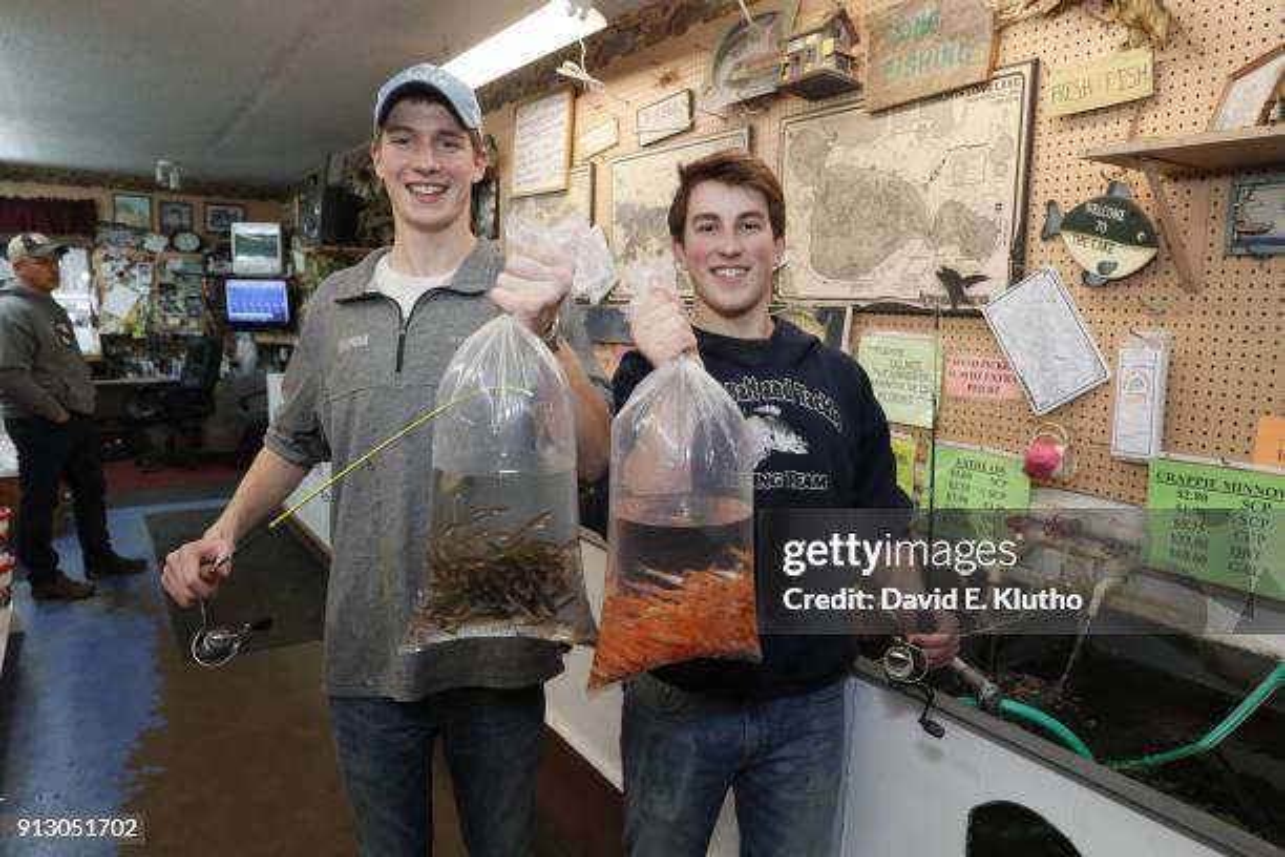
is the navy blue shirt near <792, 473> thinner than 0.4 m across no
Depth to the gray fleece jacket near <391, 490>, please. 1.31 m
What's the actual width across the gray fleece jacket near <391, 490>? 0.50 m
What's the distance from my viewpoint to the fishing reel near <912, 679>? 1.34 m
Tell which is farther away: the navy blue shirt near <792, 473> or the plastic bag of minnows near <679, 528>. the navy blue shirt
Longest side of the fishing reel near <912, 679> — how long? 0.16 m
how far is the gray fleece jacket near <391, 490> from the plastic bag of minnows near <679, 528> in real life 0.46 m
